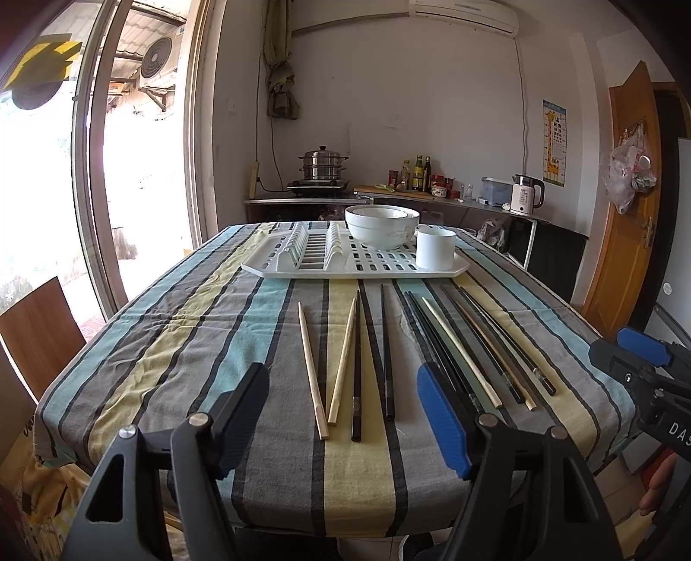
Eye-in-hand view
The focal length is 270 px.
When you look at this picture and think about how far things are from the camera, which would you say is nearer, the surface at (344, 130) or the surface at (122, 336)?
It's the surface at (122, 336).
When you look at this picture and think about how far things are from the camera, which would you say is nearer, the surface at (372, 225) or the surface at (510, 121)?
It's the surface at (372, 225).
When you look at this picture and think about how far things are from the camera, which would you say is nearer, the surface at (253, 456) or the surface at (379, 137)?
It's the surface at (253, 456).
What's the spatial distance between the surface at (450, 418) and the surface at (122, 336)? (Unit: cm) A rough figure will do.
Around 36 cm, point to point.
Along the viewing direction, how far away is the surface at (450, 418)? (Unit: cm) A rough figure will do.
About 8 cm.
